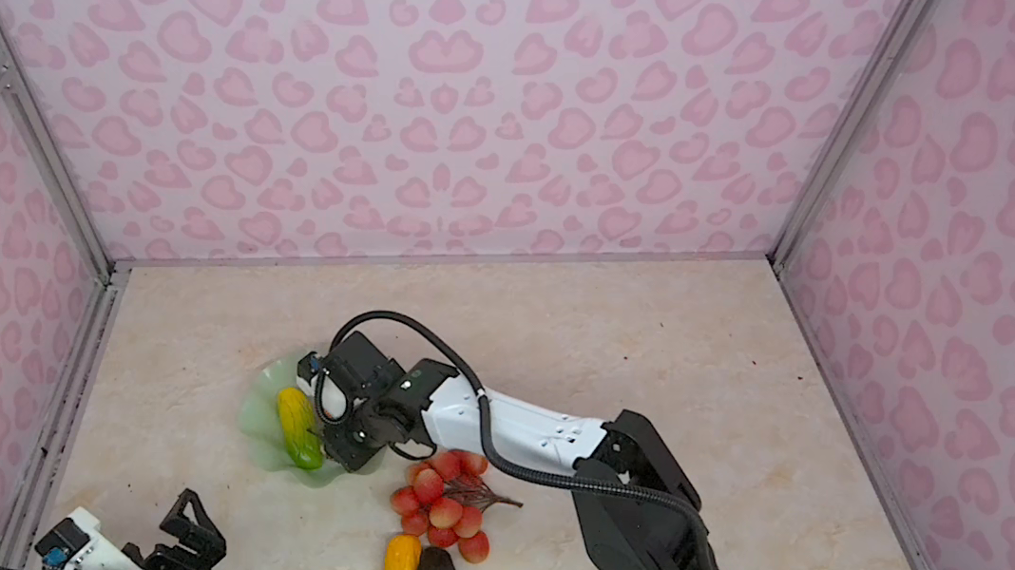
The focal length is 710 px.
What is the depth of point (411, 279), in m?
1.209
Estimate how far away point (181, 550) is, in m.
0.677
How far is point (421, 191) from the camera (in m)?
1.166
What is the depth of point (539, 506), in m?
0.950
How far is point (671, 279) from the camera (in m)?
1.214
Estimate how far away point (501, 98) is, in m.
1.045
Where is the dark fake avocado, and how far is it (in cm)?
(435, 565), 86.8 cm
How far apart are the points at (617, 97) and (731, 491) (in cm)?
57.6
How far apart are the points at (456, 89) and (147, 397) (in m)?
0.644
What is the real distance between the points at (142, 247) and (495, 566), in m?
0.808
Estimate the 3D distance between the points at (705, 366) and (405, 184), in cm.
55.0
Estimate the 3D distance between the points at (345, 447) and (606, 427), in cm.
35.9
